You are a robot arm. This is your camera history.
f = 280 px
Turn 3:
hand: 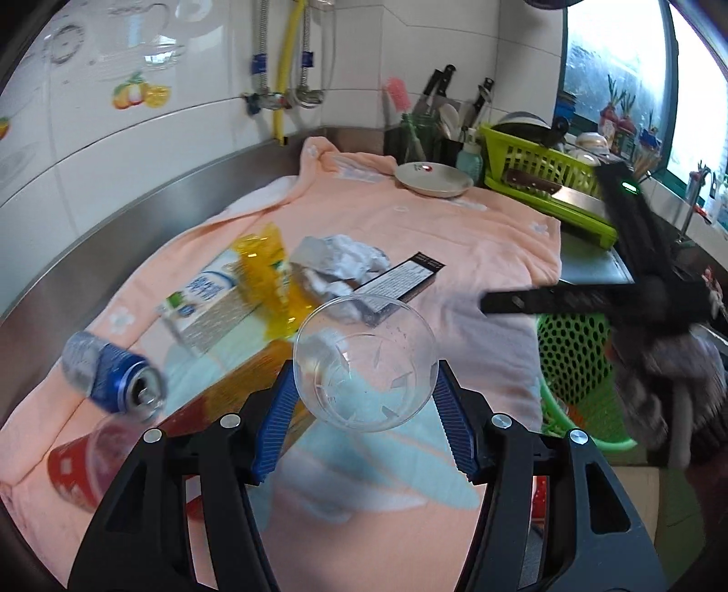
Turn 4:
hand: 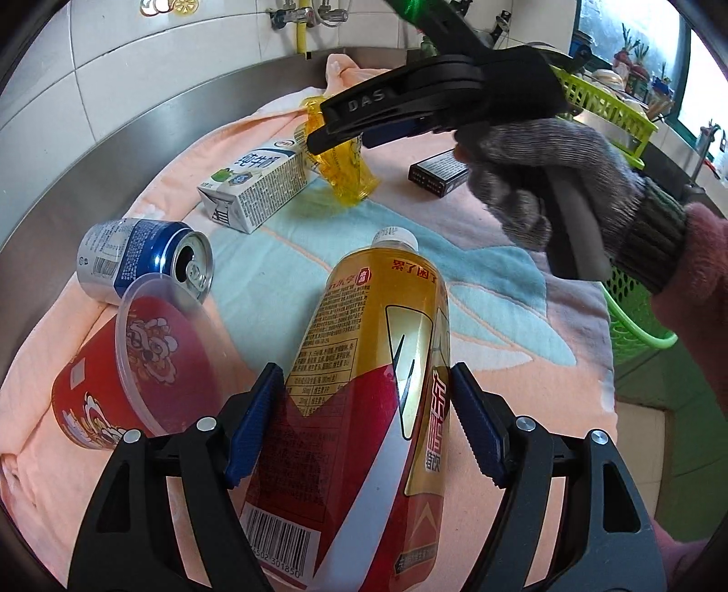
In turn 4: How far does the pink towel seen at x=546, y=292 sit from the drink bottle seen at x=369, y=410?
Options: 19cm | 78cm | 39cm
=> 19cm
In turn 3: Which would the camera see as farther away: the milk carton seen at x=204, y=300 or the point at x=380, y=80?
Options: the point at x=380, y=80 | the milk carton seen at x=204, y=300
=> the point at x=380, y=80
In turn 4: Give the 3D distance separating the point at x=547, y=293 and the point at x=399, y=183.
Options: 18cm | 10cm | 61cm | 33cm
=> 18cm
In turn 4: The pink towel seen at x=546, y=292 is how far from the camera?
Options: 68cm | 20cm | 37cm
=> 20cm
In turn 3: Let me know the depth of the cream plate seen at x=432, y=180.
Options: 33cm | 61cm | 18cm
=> 61cm
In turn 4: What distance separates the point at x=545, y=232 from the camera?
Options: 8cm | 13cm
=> 13cm
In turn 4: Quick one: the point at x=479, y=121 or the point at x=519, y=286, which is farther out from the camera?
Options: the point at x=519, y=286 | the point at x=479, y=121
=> the point at x=519, y=286
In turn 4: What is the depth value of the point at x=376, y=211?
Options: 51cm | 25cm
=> 25cm
